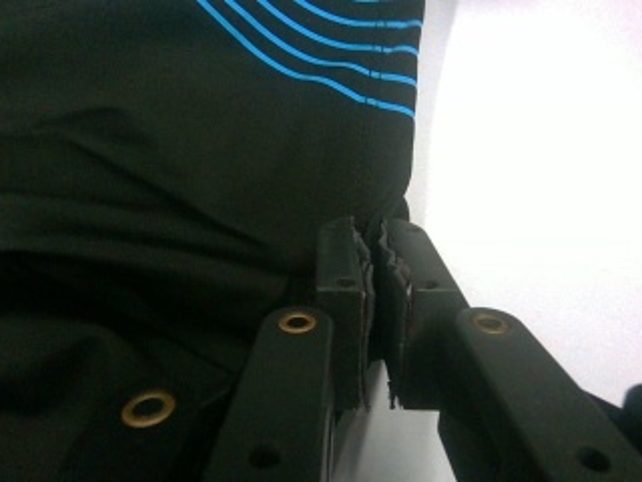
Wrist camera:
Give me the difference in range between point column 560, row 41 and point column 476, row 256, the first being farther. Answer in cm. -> around 3.4 centimetres
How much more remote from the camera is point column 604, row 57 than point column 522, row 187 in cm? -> around 2.2 centimetres
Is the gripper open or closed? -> The gripper is nearly closed, with only a narrow gap between its jaws.
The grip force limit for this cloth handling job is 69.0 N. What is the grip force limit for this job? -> The grip force limit is 69.0 N.
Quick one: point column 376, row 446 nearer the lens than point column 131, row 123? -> yes
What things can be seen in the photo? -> There is a black cloth item with blue lines, a white surface, and a dark two-jawed gripper.
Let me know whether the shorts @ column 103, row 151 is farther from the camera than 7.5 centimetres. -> yes
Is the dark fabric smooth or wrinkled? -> The dark fabric is wrinkled, with loose folds on the left.
